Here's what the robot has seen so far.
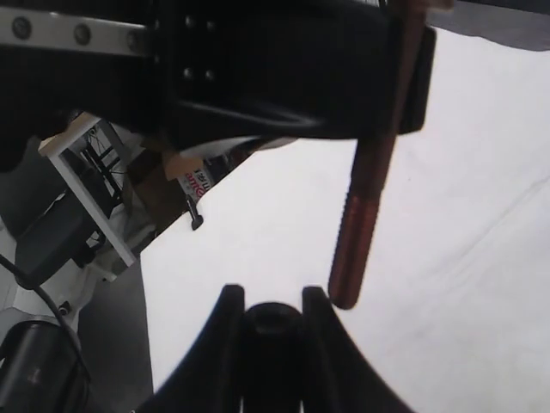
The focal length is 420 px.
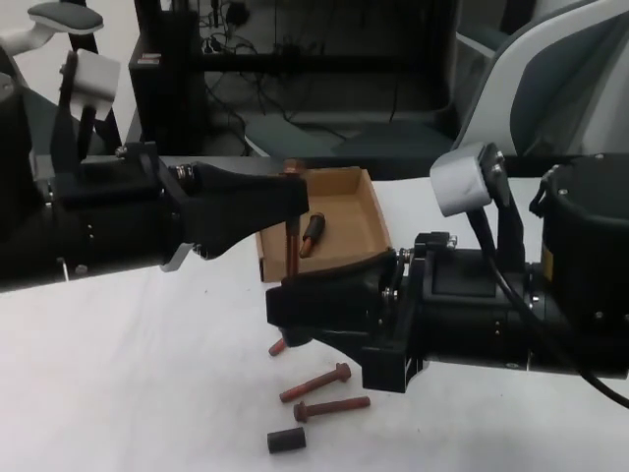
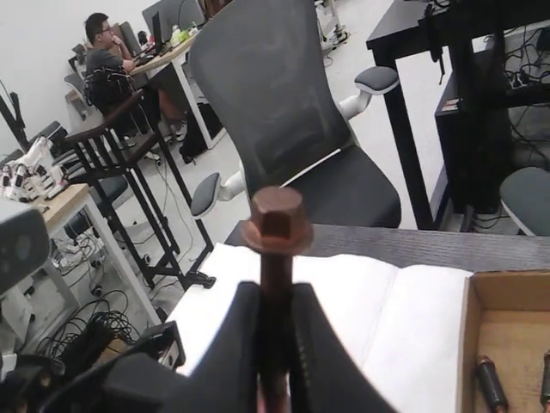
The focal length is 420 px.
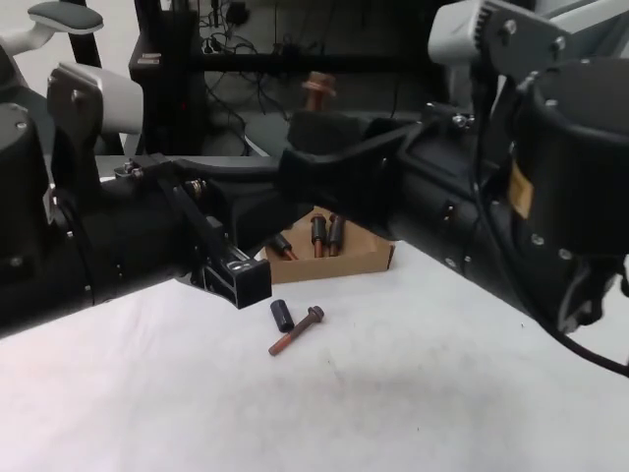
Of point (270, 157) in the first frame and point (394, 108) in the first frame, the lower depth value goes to point (394, 108) in the first frame.
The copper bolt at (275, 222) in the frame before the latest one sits 4.1 inches from the camera.
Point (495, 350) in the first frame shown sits 11.5 inches from the camera.
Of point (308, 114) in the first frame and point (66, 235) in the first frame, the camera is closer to point (308, 114) in the first frame.
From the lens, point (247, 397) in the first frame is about 3.7 inches away.
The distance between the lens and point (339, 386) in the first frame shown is 3.1 inches.
